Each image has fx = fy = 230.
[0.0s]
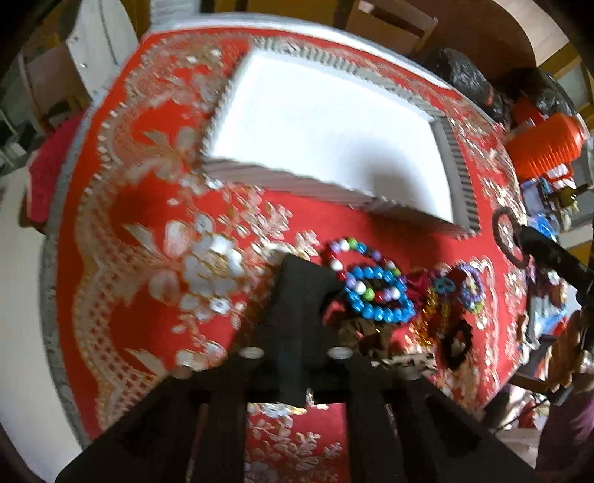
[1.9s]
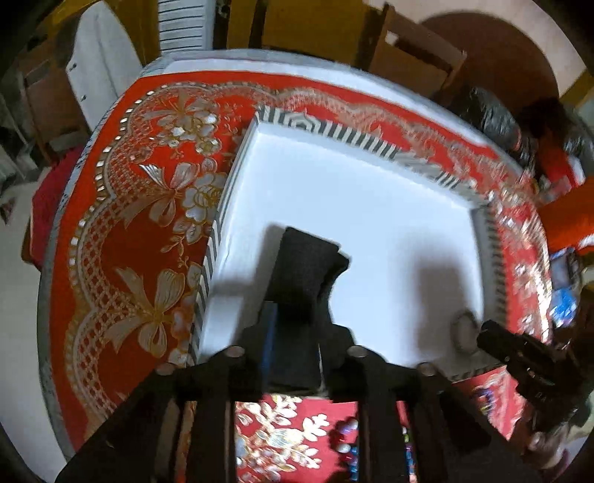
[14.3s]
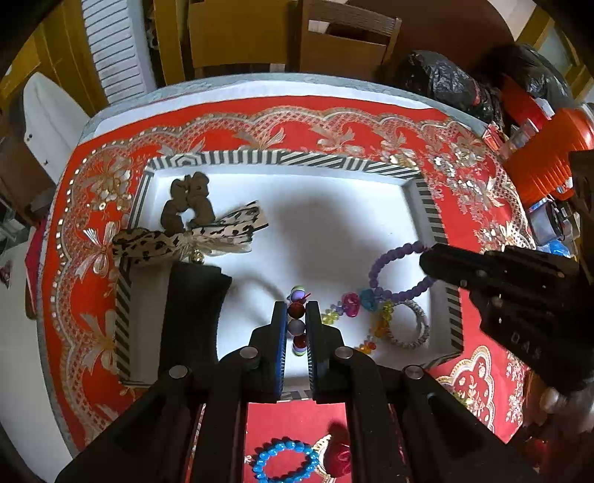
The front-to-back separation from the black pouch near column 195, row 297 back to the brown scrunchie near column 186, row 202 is 0.034 m.
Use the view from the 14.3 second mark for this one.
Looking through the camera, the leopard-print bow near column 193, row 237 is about 0.192 m away.
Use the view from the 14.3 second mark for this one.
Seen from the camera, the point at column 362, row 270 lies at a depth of 0.226 m.
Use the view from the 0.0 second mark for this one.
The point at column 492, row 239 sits 0.304 m from the camera.
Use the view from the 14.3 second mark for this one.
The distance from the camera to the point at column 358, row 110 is 0.338 m.
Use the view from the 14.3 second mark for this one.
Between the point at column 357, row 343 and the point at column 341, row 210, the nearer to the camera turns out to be the point at column 357, row 343.
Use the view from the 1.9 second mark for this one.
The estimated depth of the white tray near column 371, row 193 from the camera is 0.221 m.
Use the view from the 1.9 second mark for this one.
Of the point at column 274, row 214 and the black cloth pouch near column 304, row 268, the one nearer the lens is the black cloth pouch near column 304, row 268.
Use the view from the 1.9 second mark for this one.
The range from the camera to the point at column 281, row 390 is 0.121 m.
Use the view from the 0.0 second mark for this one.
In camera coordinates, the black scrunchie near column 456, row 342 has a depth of 0.224 m.
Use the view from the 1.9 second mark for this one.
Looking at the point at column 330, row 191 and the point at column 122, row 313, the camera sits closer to the point at column 122, row 313.
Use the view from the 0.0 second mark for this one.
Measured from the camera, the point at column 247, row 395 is 0.061 m away.
